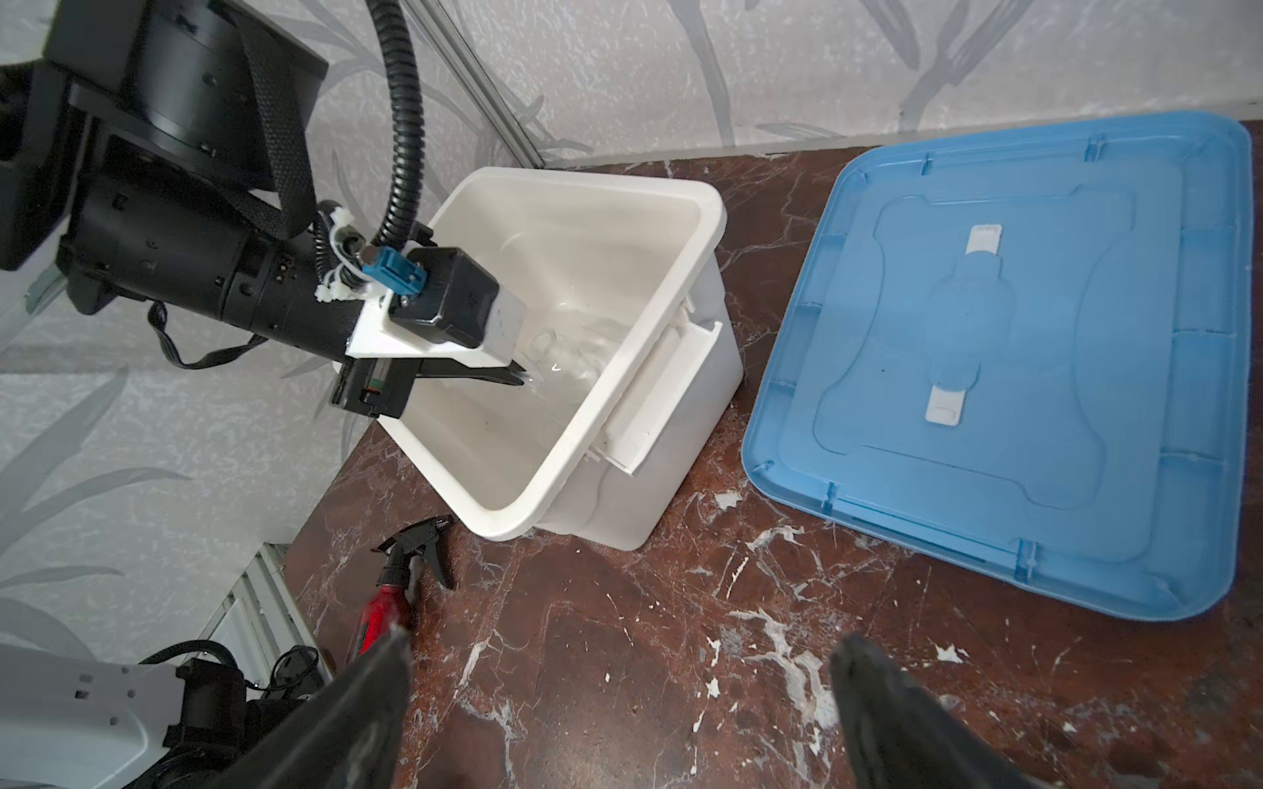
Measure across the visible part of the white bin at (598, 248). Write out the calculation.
True span ≈ 25.4 cm
Edges: (551, 530), (577, 173)
Span in pixels = √((577 - 551)² + (530 - 173)²) = 358 px
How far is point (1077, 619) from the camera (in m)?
0.240
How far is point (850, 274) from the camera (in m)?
0.387
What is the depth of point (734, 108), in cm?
54.0
